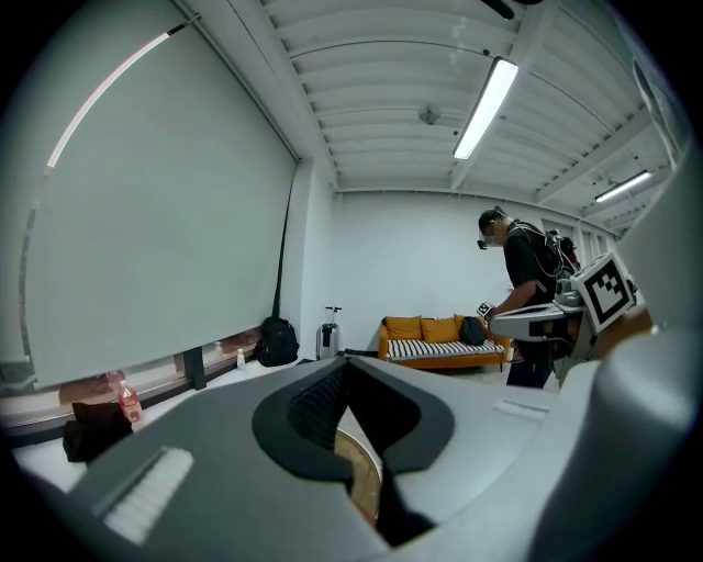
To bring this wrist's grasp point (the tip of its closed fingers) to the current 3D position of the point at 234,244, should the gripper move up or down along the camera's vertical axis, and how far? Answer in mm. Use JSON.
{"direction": "up", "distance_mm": 282}

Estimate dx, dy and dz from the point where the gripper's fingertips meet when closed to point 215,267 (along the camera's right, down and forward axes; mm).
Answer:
(-808, -114, 759)

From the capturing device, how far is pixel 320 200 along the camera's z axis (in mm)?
1991

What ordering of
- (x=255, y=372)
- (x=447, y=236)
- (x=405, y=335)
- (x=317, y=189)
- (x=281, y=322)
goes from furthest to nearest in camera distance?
(x=447, y=236)
(x=405, y=335)
(x=317, y=189)
(x=281, y=322)
(x=255, y=372)

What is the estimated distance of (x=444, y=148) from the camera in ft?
5.432

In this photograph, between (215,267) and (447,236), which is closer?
(215,267)

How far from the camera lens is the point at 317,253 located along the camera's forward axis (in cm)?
200.9

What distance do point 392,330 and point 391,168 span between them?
243.5 cm

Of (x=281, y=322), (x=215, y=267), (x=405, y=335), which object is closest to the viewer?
(x=215, y=267)

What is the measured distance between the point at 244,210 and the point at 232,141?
0.511 meters

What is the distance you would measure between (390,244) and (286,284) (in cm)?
169.3

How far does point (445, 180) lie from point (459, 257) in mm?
1304

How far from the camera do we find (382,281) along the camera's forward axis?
248.2 centimetres

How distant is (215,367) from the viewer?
3.001 ft

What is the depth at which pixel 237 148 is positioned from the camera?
86.7 centimetres

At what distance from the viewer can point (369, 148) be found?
1875 millimetres

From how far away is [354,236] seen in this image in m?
2.616

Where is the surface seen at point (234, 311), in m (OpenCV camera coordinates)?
(-0.793, 0.245, 1.042)

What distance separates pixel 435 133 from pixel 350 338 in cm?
304.5

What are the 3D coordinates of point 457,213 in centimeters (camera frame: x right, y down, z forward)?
(188.9, -107.6, 237.8)

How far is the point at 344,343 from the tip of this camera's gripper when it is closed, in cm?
259.3

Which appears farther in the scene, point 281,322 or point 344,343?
point 344,343

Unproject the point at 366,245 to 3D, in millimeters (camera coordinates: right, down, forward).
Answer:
(329, -504, 2572)

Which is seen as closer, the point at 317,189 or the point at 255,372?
the point at 255,372

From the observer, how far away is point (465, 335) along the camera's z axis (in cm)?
182.1

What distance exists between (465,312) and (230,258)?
9.860 feet

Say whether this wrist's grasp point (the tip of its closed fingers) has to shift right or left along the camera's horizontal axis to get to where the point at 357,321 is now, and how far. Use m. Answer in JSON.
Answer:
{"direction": "right", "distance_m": 0.177}
